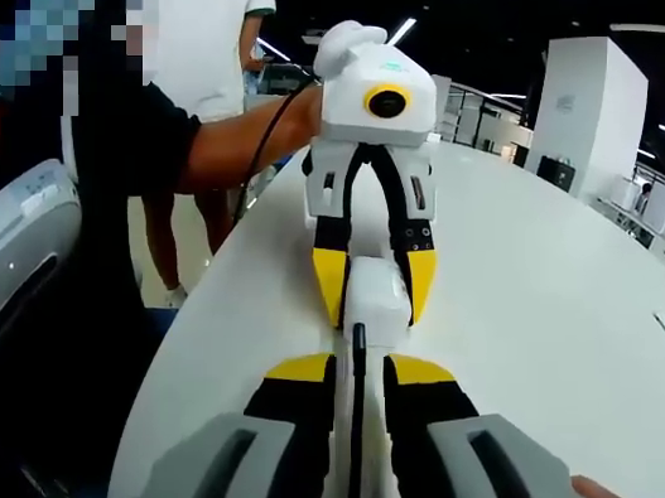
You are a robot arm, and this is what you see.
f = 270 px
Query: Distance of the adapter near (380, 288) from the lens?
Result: 153 mm
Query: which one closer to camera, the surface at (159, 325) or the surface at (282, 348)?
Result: the surface at (282, 348)
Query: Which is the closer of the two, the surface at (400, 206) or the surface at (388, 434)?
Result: the surface at (388, 434)
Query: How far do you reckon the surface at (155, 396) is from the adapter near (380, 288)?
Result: 144 mm
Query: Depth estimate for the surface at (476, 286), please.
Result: 218 mm
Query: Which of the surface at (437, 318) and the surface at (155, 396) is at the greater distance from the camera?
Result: the surface at (437, 318)
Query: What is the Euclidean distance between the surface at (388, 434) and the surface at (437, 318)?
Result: 99 mm
